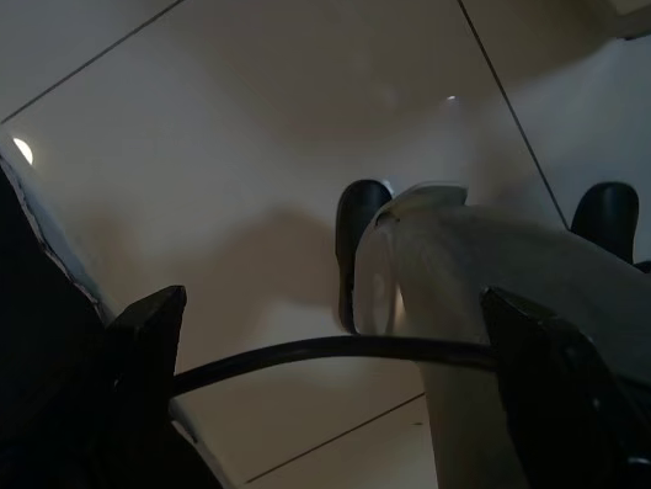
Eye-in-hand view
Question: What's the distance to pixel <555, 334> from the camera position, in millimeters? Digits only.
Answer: 86

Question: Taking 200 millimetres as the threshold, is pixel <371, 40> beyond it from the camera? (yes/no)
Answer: yes

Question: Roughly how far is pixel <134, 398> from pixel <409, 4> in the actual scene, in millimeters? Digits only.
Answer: 570

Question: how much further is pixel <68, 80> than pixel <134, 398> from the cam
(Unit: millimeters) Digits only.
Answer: 498

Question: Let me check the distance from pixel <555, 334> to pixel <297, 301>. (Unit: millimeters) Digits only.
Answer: 549

